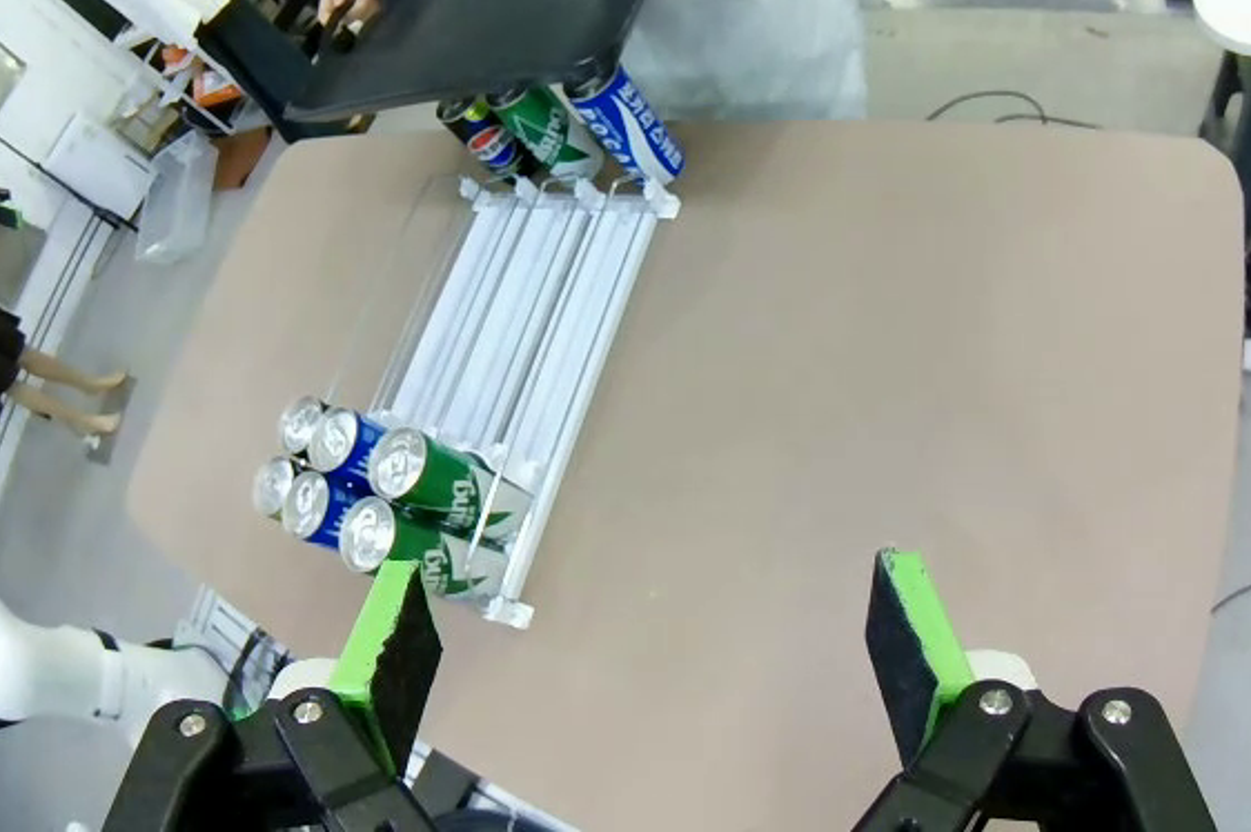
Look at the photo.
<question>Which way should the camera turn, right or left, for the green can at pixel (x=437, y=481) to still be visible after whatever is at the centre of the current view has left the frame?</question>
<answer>left</answer>
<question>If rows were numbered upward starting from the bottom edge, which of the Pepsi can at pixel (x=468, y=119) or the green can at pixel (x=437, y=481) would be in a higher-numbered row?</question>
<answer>the Pepsi can</answer>
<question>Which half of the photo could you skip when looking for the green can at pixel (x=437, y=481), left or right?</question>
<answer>right</answer>
